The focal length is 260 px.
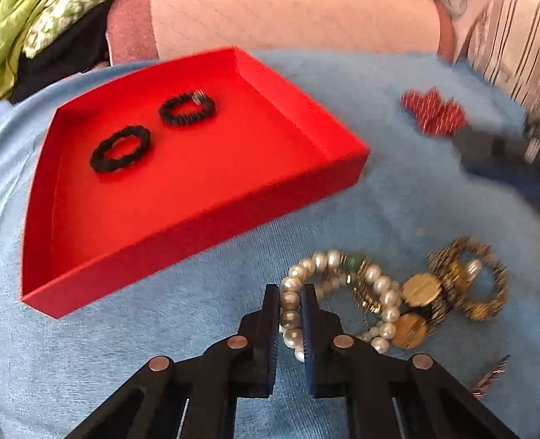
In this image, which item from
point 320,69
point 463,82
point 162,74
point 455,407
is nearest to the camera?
point 455,407

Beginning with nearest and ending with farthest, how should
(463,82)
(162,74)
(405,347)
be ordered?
(405,347) < (162,74) < (463,82)

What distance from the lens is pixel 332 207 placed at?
0.168 metres

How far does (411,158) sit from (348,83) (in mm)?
148

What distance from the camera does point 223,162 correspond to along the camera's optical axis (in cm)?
18.7

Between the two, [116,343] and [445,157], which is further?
[445,157]

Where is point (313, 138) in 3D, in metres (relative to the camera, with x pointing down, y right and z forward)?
(-0.067, 0.035, 0.202)

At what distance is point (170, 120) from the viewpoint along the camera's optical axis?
0.692ft

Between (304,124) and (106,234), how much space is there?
0.580 ft

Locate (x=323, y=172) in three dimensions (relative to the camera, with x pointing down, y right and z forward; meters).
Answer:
(-0.028, 0.031, 0.147)

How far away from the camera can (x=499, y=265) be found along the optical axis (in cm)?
12.6

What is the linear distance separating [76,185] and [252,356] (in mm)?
202

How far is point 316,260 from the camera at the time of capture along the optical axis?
0.138m

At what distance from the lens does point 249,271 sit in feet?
0.462

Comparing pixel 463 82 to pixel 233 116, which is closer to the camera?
pixel 233 116

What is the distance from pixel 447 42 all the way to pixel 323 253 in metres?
0.686

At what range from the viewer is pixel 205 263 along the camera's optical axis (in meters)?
0.142

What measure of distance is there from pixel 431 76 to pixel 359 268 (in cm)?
43.9

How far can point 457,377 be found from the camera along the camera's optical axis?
9.8 cm

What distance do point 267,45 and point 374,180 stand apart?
1.159 ft

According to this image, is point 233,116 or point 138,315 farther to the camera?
point 233,116

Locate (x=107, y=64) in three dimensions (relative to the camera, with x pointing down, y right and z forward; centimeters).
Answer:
(-30.4, -32.7, 35.7)

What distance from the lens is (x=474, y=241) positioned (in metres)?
0.140
